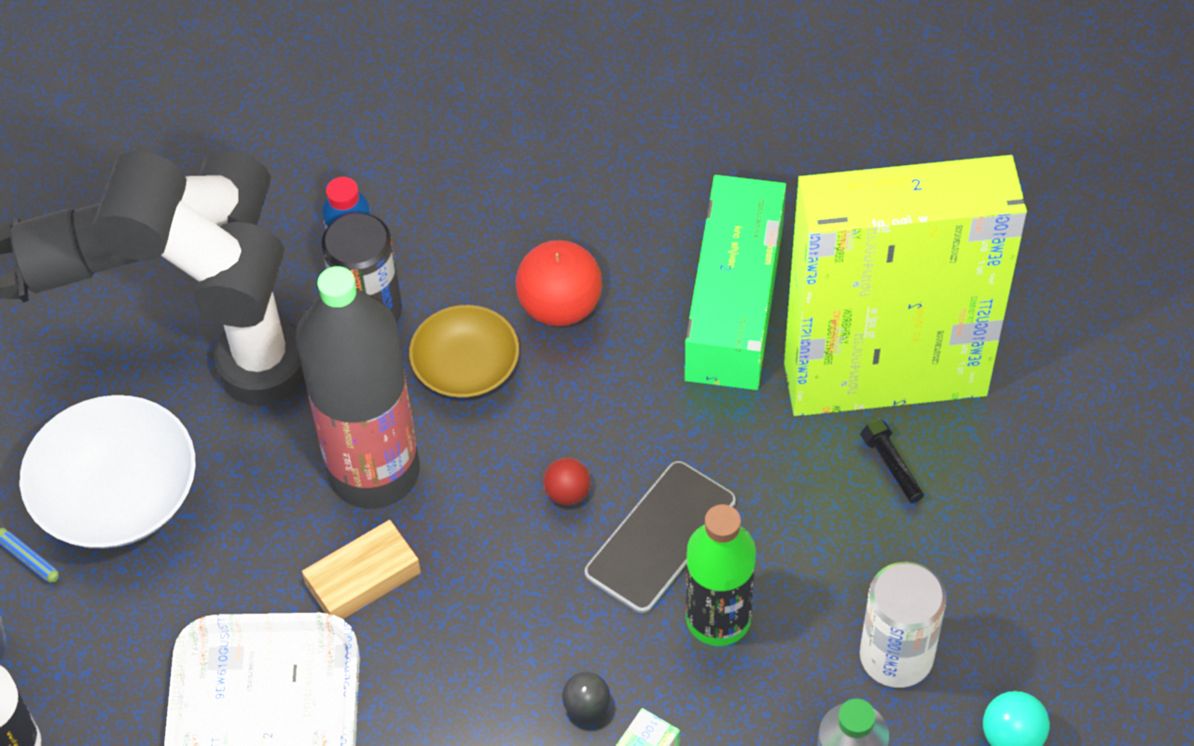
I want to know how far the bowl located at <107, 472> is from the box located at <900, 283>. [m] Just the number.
0.77
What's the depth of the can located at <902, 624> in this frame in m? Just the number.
2.04
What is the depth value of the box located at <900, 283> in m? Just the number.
2.13
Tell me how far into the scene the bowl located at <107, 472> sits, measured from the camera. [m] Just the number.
2.28
